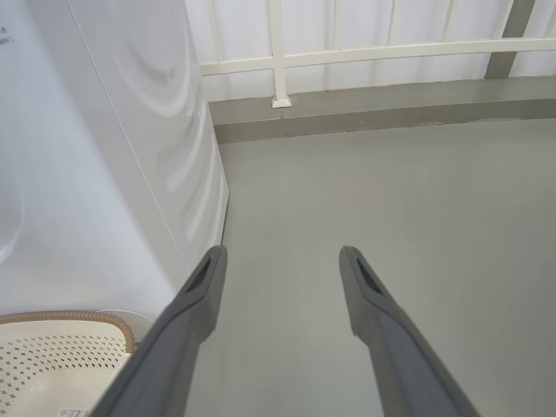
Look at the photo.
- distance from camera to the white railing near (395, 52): 110.0 cm.
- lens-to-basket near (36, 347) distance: 42.7 cm.
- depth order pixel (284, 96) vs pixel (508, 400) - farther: Pixel (284, 96).
